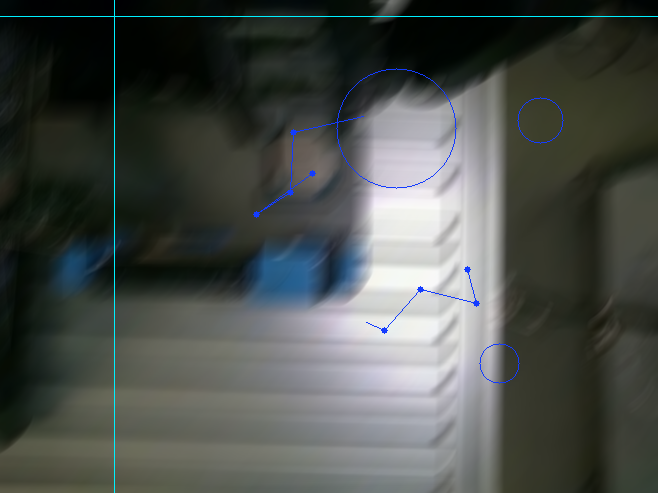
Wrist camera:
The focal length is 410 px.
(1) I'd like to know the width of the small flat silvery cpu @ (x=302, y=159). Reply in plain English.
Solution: About 1.7in across.
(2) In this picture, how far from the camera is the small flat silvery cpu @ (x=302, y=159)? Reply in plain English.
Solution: It's about 11.9in away.
